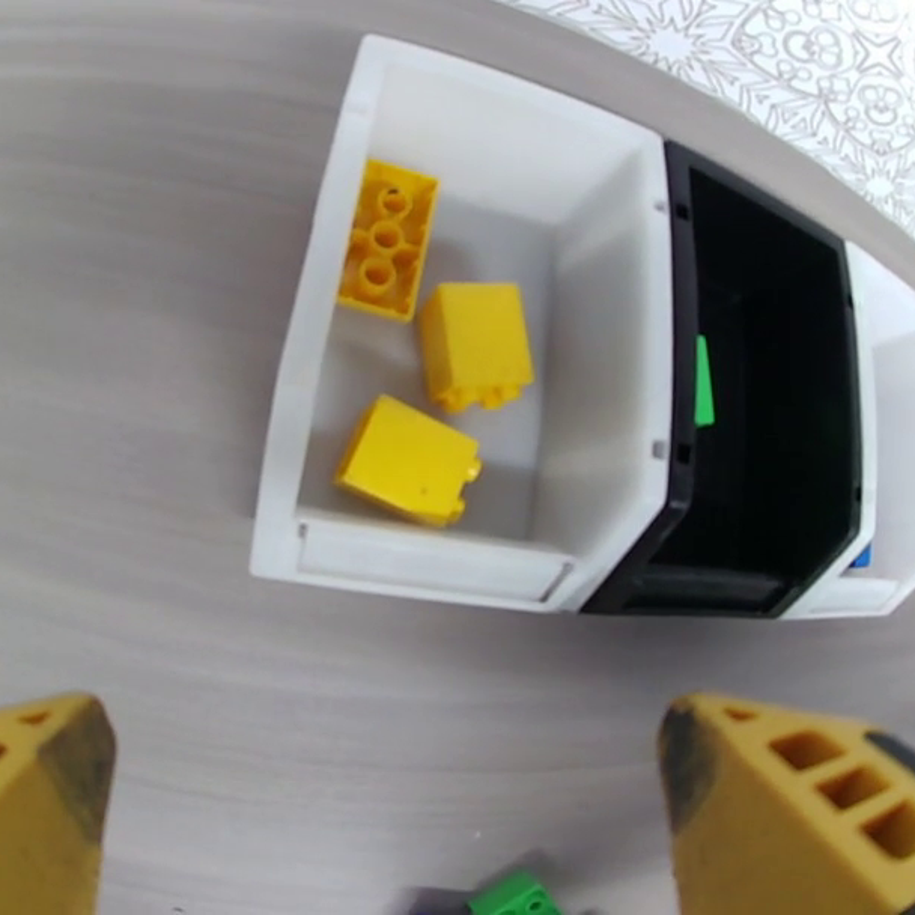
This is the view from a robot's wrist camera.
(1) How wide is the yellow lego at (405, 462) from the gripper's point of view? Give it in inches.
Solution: I'd put it at 1.6 inches.
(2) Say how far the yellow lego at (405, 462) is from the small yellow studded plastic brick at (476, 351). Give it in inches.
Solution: Looks like 1.9 inches.
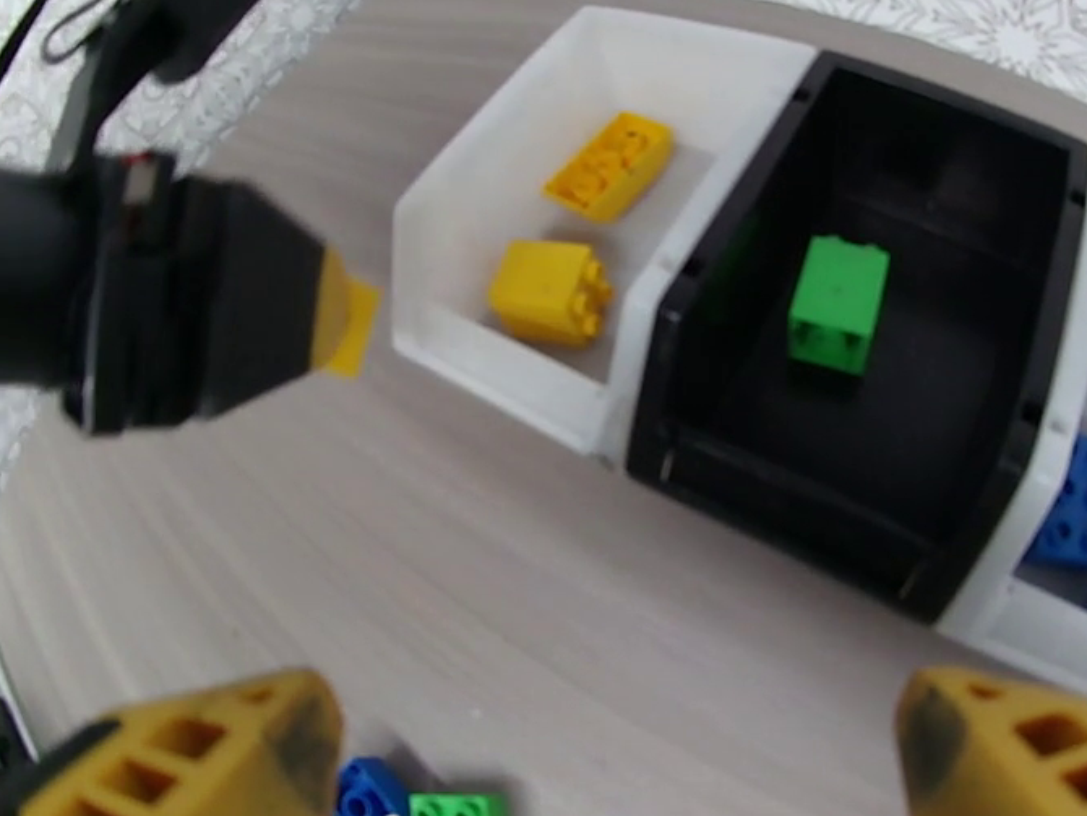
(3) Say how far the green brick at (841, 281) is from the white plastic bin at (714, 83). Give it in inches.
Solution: Looks like 4.5 inches.
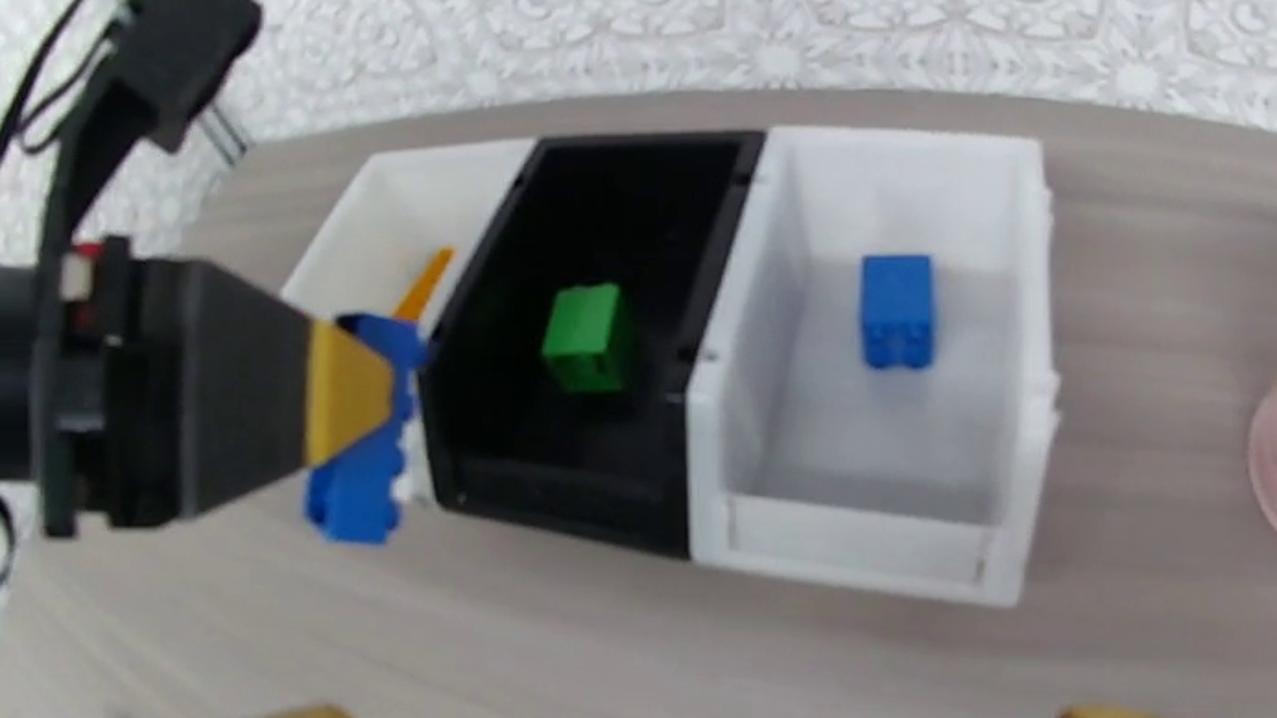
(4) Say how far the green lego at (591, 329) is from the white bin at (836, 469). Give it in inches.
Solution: Looks like 4.9 inches.
